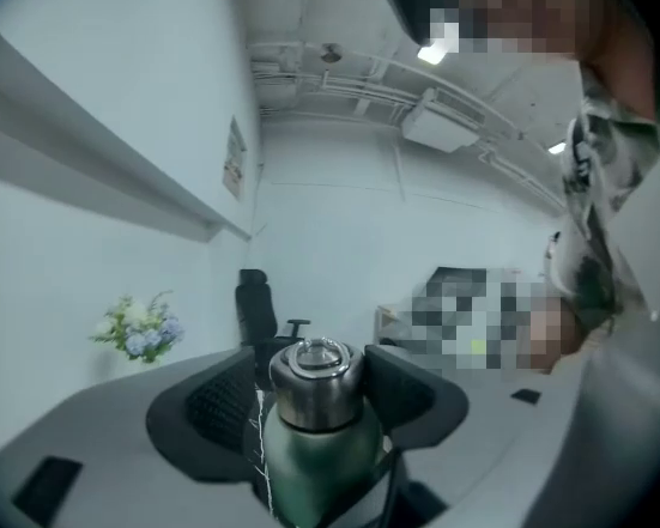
Input: Work out how far the spot at pixel <358, 275> is from the camera's viewpoint. (in metres) Answer in JSON.
Output: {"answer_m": 2.09}
Input: Tell me the distance from the viewpoint to the spot at pixel <294, 255>. (in metres) Answer in JSON.
Output: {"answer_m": 1.95}
Input: How far does the spot at pixel <334, 275> lie from the point of view of this shot? (in metres) Answer in JSON.
Output: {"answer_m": 2.04}
Input: What distance separates the spot at pixel <223, 159> from the camera? (in metres) Answer in JSON.
Output: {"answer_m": 0.94}
